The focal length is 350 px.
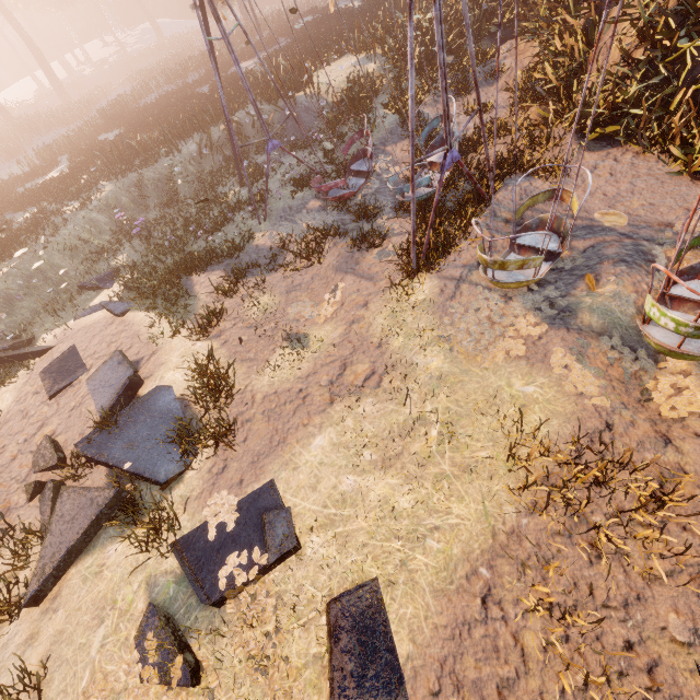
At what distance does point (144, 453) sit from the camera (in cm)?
617

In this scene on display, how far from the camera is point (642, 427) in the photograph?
433 cm

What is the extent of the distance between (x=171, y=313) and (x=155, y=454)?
417 cm

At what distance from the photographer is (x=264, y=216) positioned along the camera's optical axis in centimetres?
1089

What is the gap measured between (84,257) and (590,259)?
15.8 meters

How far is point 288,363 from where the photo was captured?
22.4 feet

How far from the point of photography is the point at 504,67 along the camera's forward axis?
41.7 feet

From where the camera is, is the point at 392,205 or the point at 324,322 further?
the point at 392,205

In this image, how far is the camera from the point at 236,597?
4430 millimetres

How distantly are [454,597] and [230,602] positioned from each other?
2.75 m

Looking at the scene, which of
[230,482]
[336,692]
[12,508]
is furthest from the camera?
[12,508]

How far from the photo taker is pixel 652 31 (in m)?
7.39

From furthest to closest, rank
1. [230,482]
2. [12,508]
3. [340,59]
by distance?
[340,59], [12,508], [230,482]

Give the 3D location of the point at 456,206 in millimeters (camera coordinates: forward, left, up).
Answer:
(8094, -2466, 3326)

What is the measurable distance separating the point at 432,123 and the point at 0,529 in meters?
12.1

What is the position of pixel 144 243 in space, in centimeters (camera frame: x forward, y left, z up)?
(1225, 718, 373)

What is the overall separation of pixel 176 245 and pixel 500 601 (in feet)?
41.0

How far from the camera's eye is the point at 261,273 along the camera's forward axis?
29.5 ft

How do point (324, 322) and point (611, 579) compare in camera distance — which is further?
point (324, 322)

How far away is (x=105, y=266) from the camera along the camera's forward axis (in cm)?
1249

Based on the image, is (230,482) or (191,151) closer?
(230,482)

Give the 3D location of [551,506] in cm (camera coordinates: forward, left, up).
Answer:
(404, -233, -181)

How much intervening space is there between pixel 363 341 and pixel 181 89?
30288 mm
